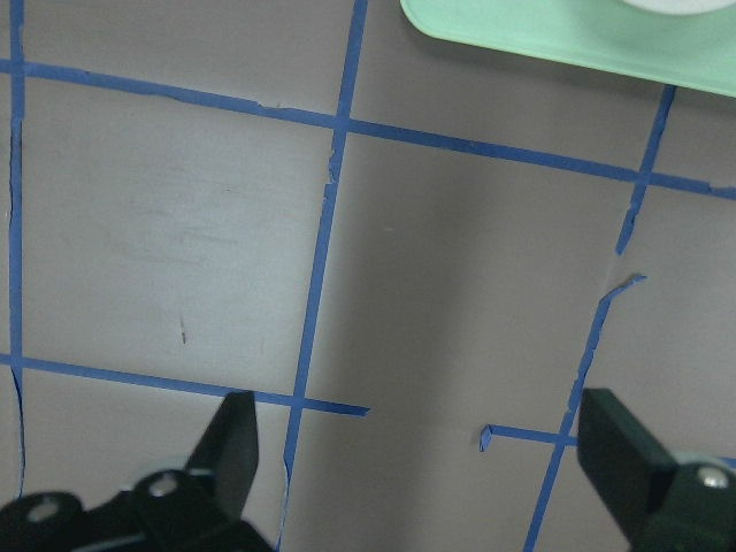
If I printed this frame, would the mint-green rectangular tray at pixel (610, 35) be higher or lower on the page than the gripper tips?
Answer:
The mint-green rectangular tray at pixel (610, 35) is higher in the frame.
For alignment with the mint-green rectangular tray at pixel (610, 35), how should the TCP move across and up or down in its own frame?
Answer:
Shift 14.9 cm right and 15.9 cm up.
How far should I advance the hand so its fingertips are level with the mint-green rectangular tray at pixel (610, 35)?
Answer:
26.6 cm forward.
